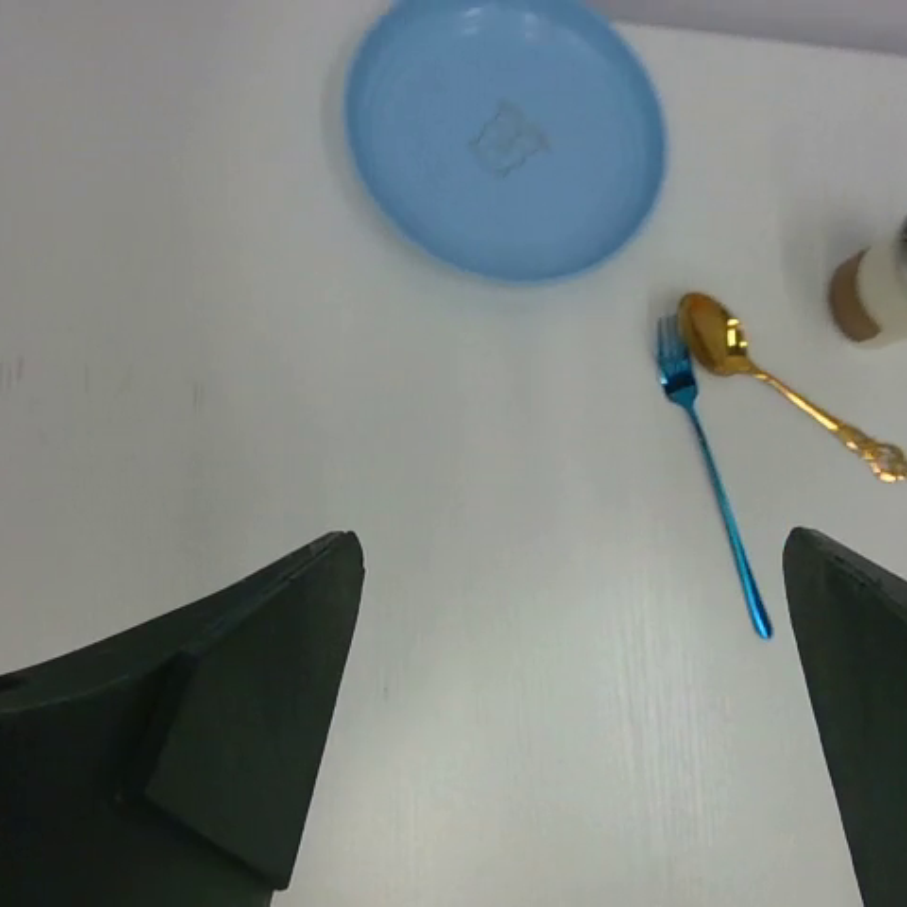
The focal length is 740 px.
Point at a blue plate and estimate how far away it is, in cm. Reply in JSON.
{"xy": [507, 127], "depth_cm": 46.2}
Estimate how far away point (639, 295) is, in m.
0.475
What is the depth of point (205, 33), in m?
0.431
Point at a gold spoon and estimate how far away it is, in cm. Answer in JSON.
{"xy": [713, 335], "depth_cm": 45.8}
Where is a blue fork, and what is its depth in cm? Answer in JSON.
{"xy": [679, 382], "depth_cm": 46.8}
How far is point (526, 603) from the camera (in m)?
0.434
